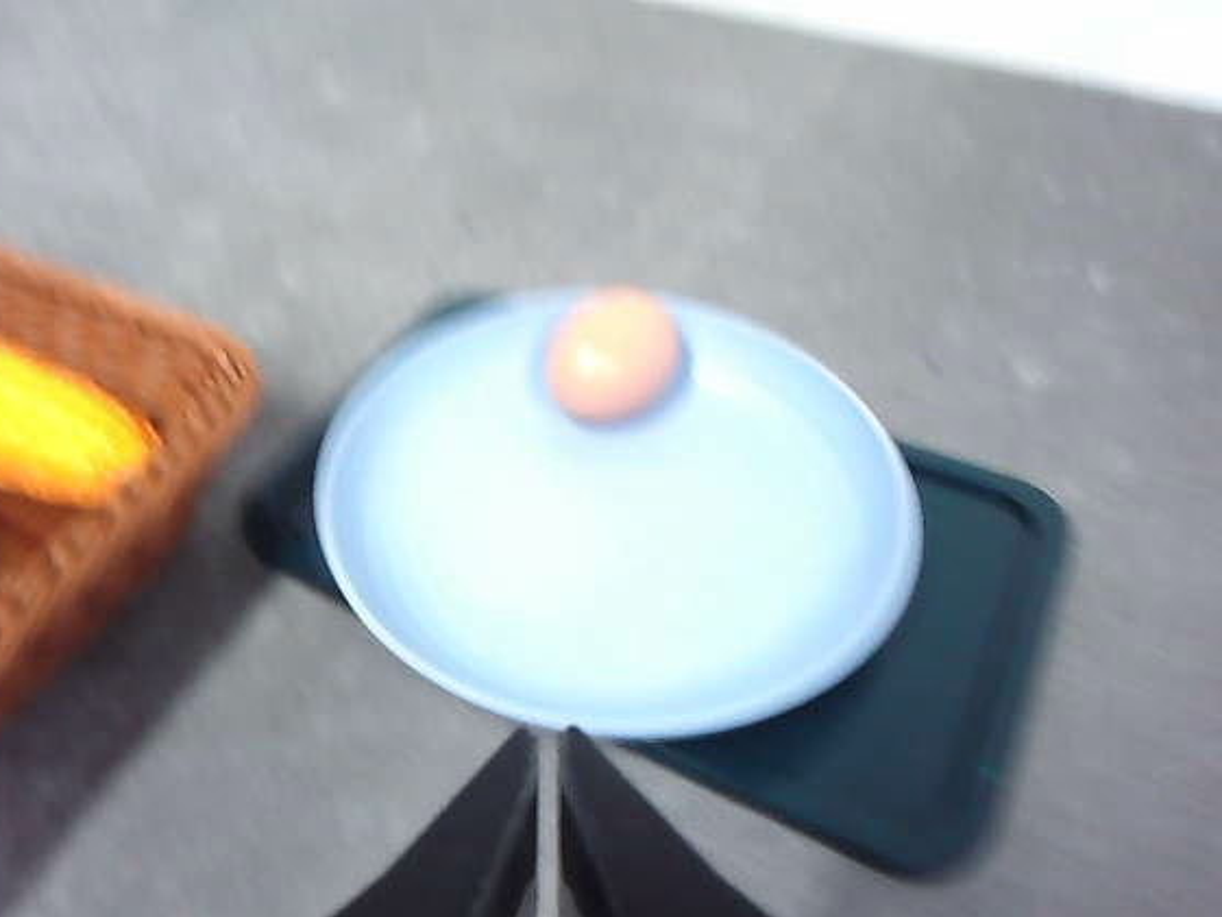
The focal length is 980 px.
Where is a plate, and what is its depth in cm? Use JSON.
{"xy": [678, 571], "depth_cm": 33.7}
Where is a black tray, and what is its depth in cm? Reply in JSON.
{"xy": [885, 767], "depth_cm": 29.4}
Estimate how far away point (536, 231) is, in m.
0.485
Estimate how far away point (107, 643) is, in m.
0.328
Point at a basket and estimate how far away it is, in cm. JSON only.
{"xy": [42, 571], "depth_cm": 27.3}
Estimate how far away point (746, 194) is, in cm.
50.5
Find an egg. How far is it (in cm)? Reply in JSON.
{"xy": [615, 349], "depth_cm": 36.1}
